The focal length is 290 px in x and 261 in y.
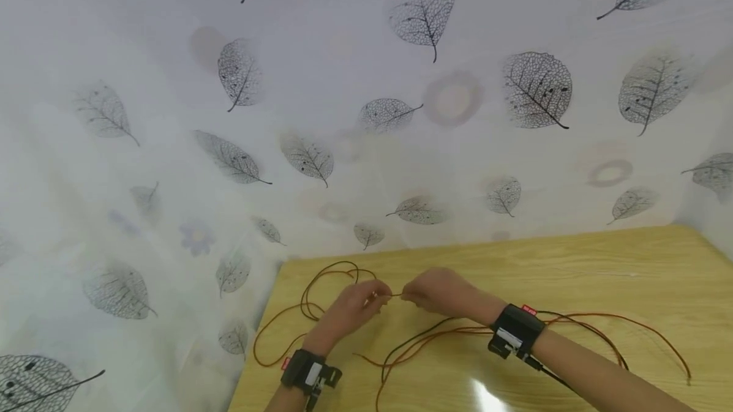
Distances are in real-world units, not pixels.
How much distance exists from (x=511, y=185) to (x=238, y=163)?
570 mm

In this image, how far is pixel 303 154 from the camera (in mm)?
577

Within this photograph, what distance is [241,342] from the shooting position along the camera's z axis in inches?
24.41

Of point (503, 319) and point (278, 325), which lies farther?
point (278, 325)

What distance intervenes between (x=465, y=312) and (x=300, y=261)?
0.496 metres

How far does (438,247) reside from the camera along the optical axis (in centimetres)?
74.8

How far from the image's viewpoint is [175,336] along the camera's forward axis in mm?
491

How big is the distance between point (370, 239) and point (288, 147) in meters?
0.337

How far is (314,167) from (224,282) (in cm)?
35.5

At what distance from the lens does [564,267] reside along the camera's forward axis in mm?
638

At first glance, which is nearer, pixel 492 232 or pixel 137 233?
pixel 137 233

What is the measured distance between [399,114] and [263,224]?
447 mm

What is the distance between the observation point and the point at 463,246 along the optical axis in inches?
28.75

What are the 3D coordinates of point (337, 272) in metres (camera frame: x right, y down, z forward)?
(-0.075, 0.194, 0.754)

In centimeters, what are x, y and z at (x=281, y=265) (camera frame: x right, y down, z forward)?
(-24.2, 18.8, 82.4)

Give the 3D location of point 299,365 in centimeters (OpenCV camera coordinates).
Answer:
(-10.0, 26.5, 43.1)

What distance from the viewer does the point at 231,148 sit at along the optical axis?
1.863 ft

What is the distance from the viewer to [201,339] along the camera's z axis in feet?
1.759

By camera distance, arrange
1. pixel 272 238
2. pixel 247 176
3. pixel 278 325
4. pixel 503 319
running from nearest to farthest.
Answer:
pixel 503 319
pixel 247 176
pixel 278 325
pixel 272 238

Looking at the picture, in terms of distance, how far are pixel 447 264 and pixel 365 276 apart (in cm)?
20.6

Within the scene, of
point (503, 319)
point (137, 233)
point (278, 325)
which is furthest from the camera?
point (278, 325)

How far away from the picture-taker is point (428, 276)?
1.628ft
